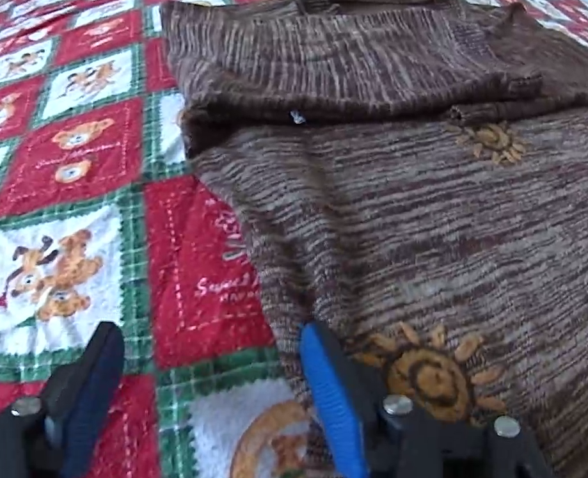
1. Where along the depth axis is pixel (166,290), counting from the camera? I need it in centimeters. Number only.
14.3
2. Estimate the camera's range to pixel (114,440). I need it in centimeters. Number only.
10.5
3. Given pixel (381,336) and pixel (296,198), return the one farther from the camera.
pixel (296,198)
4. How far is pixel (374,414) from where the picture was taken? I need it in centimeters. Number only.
7.7
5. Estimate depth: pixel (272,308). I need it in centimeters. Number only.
13.0
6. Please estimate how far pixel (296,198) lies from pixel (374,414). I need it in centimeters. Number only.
10.5
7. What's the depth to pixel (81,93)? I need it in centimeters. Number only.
24.8
